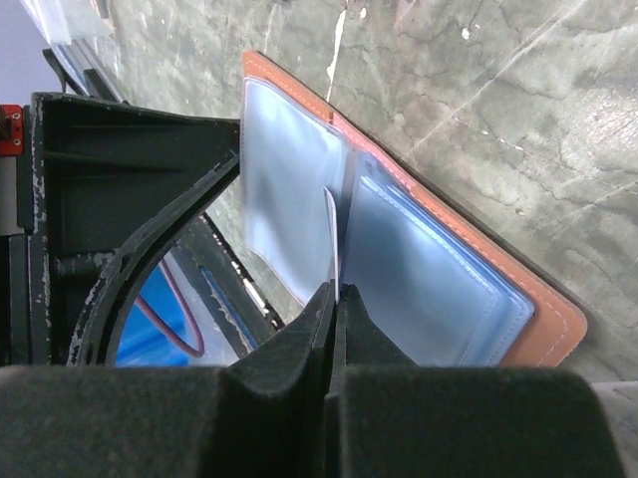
Calculate the distance from pixel x=632, y=65 to the card holder at pixel x=553, y=328.
approximately 6.2 centimeters

How far into the scene is pixel x=10, y=247, counting from the camera?
approximately 14.5 centimeters

Does the camera see pixel x=158, y=194 from a shorter distance than pixel x=485, y=324?
no

Next, the distance between pixel x=250, y=99 and pixel x=10, y=247.
approximately 10.0 centimeters

Can you tell me which is farther away, pixel x=632, y=65 or the card holder at pixel x=553, y=328?
the card holder at pixel x=553, y=328

